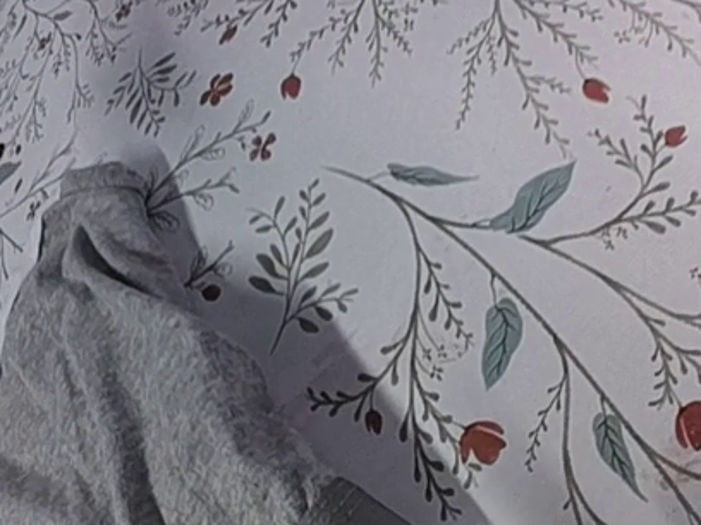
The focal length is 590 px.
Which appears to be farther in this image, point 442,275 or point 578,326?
point 442,275

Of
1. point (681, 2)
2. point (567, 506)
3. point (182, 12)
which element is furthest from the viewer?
point (182, 12)

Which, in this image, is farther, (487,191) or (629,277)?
(487,191)

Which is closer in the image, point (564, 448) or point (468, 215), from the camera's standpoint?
point (564, 448)

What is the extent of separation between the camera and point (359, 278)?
171 millimetres

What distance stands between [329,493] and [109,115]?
220 millimetres

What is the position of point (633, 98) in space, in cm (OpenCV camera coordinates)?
(8.1, -4.7, 15.0)

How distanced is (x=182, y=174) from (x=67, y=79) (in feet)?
0.48

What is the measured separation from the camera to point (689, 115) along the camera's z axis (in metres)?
0.14

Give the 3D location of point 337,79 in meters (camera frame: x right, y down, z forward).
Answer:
(-0.005, -0.065, 0.203)

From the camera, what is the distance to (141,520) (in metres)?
0.15

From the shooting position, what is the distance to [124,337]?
0.585 feet

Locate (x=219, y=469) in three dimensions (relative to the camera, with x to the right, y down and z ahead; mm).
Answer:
(-33, 53, 140)

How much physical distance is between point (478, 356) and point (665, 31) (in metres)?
0.11

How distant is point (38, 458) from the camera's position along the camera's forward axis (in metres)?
0.19

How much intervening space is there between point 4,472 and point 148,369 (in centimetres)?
9.6

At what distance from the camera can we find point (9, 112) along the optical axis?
0.33 meters

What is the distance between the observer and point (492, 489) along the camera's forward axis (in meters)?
0.13

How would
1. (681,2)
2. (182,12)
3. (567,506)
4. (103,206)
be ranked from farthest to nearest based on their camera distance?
1. (182,12)
2. (103,206)
3. (681,2)
4. (567,506)

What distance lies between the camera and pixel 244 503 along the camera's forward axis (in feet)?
0.45

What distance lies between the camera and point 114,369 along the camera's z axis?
0.18 meters

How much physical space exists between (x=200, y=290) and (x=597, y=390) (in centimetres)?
13.2

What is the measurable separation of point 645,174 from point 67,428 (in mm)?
205
